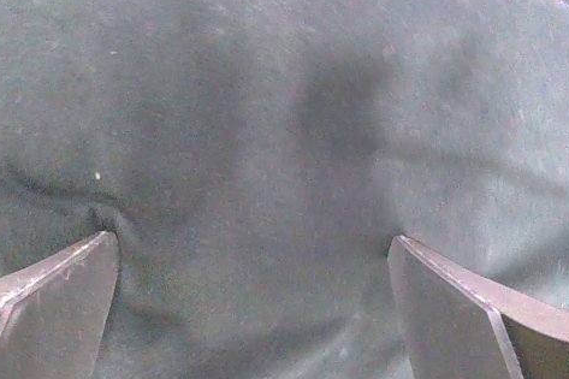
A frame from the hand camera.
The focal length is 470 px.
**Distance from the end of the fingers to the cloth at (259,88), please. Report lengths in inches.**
1.9

